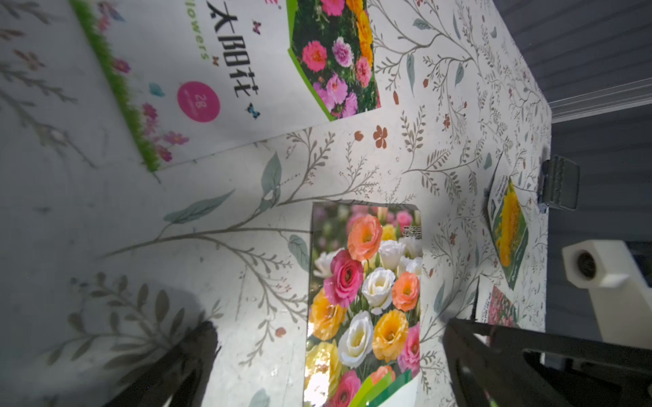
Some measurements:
Input: Camera-to-spot at pixel (x=576, y=37) range in cm? Leave out the unit.
Output: 39.7
Input: What's the depth to the spot at pixel (x=311, y=279) in cm? Leave out the unit.
Output: 13.3
Input: Give the depth of the spot at pixel (x=353, y=275) relative to the camera. (Unit: cm) Leave out the unit.
Output: 15.4
Input: is the spot at pixel (x=409, y=338) behind the spot at pixel (x=564, y=206) depth-wise
Output: No.
Input: How far is the spot at pixel (x=576, y=37) to the spot at pixel (x=367, y=333) in cm? Leave out the unit.
Output: 58.9
Input: Could you estimate how far the spot at pixel (x=382, y=252) is from the camera in cm? Leave out the unit.
Output: 17.3
Input: Give the depth of the spot at pixel (x=367, y=333) relative to the camera. (Unit: cm) Leave out the unit.
Output: 16.5
